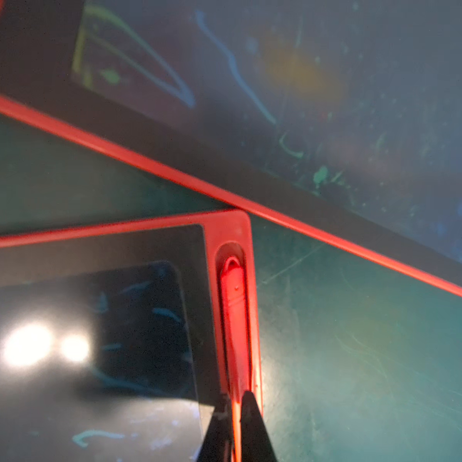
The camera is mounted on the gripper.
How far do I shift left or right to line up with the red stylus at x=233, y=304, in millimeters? Left by 1 millimeter
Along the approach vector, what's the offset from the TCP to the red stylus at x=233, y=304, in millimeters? 8 millimeters
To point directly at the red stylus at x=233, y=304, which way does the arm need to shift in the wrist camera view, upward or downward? Up
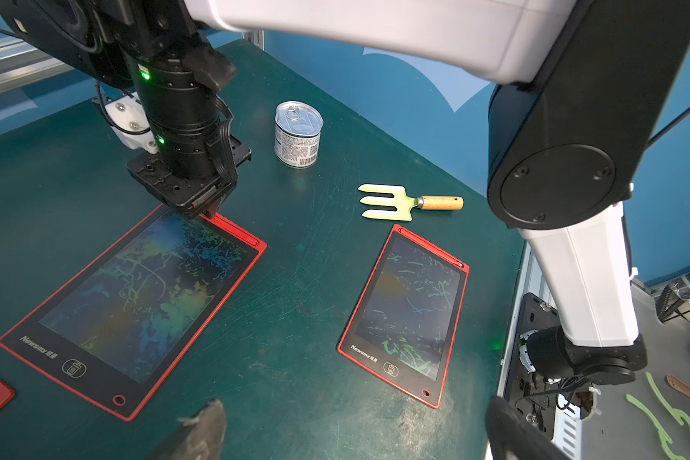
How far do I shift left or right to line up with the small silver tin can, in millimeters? Left by 82 millimeters
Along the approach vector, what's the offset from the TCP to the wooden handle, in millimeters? 392 millimeters
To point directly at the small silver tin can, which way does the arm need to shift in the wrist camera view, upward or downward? Up
